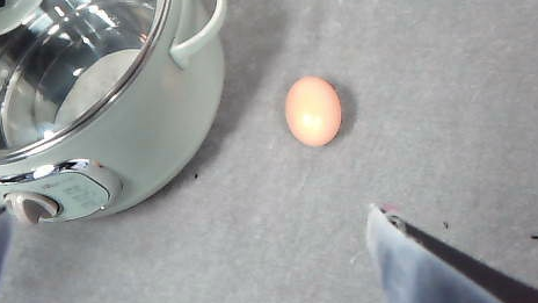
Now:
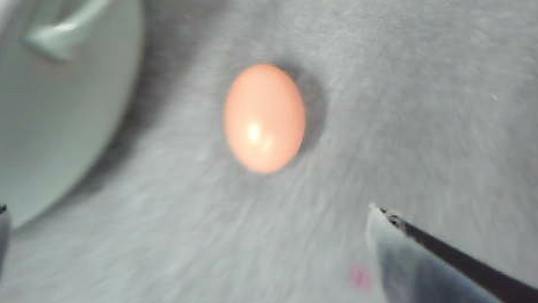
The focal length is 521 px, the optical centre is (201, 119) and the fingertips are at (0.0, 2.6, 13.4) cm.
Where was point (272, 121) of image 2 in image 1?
[319, 111]
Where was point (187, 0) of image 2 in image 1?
[252, 48]
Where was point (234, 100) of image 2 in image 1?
[291, 100]
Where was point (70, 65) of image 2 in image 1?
[188, 73]
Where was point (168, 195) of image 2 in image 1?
[248, 174]
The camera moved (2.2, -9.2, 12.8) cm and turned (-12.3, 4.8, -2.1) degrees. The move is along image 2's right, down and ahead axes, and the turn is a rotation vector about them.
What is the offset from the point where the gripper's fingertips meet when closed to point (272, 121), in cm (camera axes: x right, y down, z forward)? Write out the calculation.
Same point in image 1: (319, 111)
Lens distortion: small
Corrected for the turn = (319, 111) rotated by (12.3, -4.8, 2.1) degrees = (278, 2)
Disparity in y = 2 - 121 = -119 px
Pixels from centre = 2 - 119 = -117 px
Depth = (focal length * move down - pixels from centre * move ahead) / disparity = (521 * (-9.2) - (-117) * 12.8) / (-119) = (-4793.2 - (-1497.6)) / (-119) = -3295.6 / (-119) = 27.7 cm
Right of the camera = (x - centre x) * depth / focal length = (272 - 201) * 27.7 / 521 = 3.8 cm
Down from the camera = (y - centre y) * depth / focal length = (121 - 119) * 27.7 / 521 = 0.1 cm
From the fingertips = (right, down, depth) - fingertips = (3.8, 0.1, 27.7) - (0.0, 2.6, 13.4) = (3.8, -2.5, 14.3) cm
Would the fingertips close on that exact spot? no
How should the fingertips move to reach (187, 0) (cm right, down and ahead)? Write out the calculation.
Same point in image 1: (252, 48)
Lens distortion: small
Corrected for the turn = (252, 48) rotated by (12.3, -4.8, 2.1) degrees = (214, -69)
Disparity in y = -69 - 0 = -69 px
Pixels from centre = -69 - 119 = -188 px
Depth = (focal length * move down - pixels from centre * move ahead) / disparity = (521 * (-9.2) - (-188) * 12.8) / (-69) = (-4793.2 - (-2406.4)) / (-69) = -2386.8 / (-69) = 34.6 cm
Right of the camera = (x - centre x) * depth / focal length = (187 - 201) * 34.6 / 521 = -0.9 cm
Down from the camera = (y - centre y) * depth / focal length = (0 - 119) * 34.6 / 521 = -7.9 cm
From the fingertips = (right, down, depth) - fingertips = (-0.9, -7.9, 34.6) - (0.0, 2.6, 13.4) = (-0.9, -10.5, 21.2) cm
Would the fingertips close on that exact spot? no
